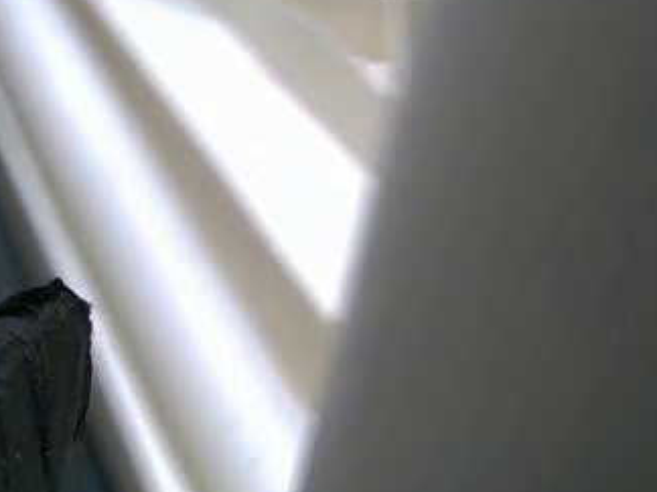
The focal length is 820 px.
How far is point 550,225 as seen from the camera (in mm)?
65

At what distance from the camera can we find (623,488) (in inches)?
2.46

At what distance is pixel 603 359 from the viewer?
0.061 m

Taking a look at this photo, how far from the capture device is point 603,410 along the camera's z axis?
0.062 metres

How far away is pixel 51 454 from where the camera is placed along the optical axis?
3.43 inches

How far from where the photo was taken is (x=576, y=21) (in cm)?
6.4

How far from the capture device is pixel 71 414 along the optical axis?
0.311ft

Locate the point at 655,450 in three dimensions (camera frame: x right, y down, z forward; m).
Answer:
(0.024, 0.015, 0.061)

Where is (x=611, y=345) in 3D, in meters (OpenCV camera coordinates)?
(0.020, 0.007, 0.060)

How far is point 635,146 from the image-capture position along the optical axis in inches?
2.21

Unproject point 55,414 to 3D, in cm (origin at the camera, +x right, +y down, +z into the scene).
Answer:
(-3.0, 1.8, 8.8)

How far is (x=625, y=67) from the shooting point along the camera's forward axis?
56 mm
